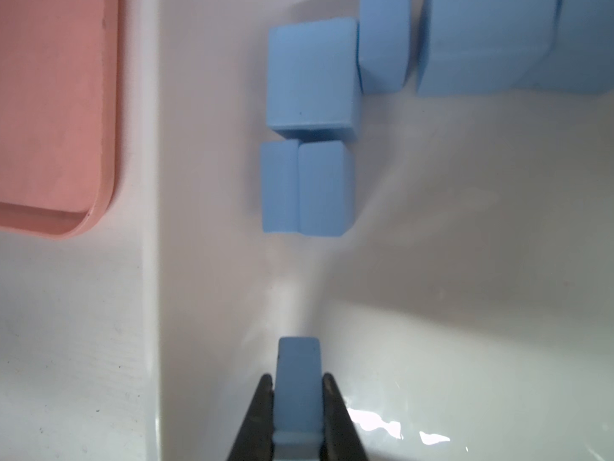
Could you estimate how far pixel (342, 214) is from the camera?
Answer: 9.3cm
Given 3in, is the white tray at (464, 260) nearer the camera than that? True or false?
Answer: false
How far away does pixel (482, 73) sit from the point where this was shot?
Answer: 8.8cm
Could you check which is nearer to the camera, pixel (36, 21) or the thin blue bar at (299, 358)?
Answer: the thin blue bar at (299, 358)
